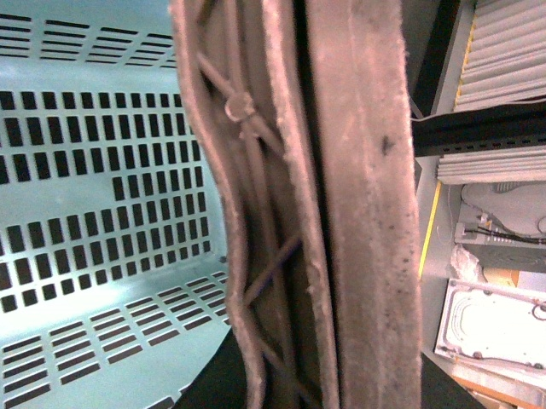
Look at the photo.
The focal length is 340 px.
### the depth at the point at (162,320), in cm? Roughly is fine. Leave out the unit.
29

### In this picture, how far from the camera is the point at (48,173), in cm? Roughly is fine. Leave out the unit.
27

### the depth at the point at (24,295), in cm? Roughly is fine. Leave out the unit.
27

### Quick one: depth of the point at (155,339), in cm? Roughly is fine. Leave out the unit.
27

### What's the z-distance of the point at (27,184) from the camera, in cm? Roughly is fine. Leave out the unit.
26

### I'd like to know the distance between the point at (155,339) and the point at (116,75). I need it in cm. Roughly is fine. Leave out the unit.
22

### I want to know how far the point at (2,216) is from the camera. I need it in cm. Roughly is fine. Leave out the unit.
25

